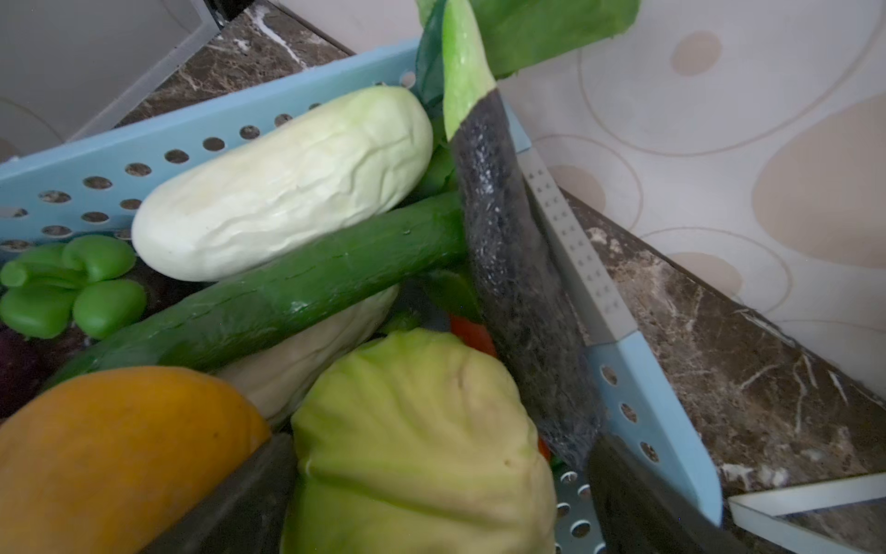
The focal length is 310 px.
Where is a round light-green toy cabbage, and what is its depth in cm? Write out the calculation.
Pixel: (463, 437)
Edges: (295, 441), (536, 441)
Apparent span = 536 − 295 = 241 px
True span ≈ 7.3 cm
Depth = focal length × true span ÷ apparent span = 310 × 7.3 ÷ 241 = 9.4 cm
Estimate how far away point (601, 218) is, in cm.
22.8
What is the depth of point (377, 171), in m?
0.116
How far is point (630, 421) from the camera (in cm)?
11.9
